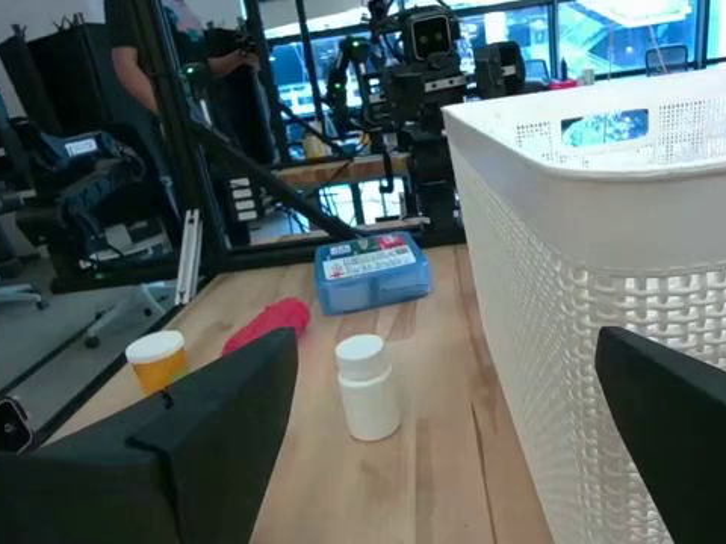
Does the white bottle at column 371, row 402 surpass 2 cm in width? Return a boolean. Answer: True
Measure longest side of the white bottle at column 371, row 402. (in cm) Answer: About 8.0 cm
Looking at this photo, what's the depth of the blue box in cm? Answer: About 58.1 cm
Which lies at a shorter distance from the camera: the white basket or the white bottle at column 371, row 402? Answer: The white basket
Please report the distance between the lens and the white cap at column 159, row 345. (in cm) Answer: About 42.0 cm
